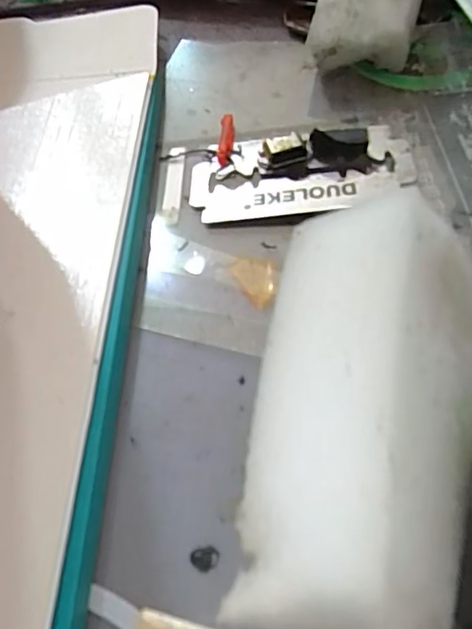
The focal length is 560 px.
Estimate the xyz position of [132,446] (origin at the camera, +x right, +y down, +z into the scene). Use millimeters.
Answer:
(-16, 20, 86)

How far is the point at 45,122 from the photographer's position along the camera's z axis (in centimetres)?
12.5

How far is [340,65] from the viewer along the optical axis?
12.5cm

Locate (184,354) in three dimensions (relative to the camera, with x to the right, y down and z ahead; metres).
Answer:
(-0.008, 0.007, 0.093)

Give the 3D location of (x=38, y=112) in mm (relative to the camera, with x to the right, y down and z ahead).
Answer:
(-45, -45, 122)

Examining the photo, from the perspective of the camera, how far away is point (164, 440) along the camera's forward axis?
86 mm

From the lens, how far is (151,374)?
0.092 metres

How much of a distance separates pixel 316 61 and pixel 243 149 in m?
0.030

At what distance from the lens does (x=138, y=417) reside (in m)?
0.088

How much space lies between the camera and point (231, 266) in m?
0.100

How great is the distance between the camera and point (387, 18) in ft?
0.369

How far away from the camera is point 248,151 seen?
11.4 centimetres

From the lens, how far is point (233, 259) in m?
0.101

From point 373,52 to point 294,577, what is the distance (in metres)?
0.109

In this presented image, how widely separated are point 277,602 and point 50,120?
0.367 ft
